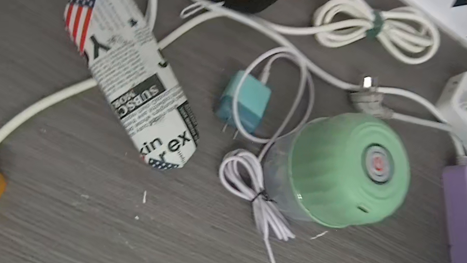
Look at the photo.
What is the longest measurement of the mint green grinder at <337, 171>? Answer: 12.0 cm.
What's the range from the camera to the mint green grinder at <337, 171>? Answer: 25.0 cm.
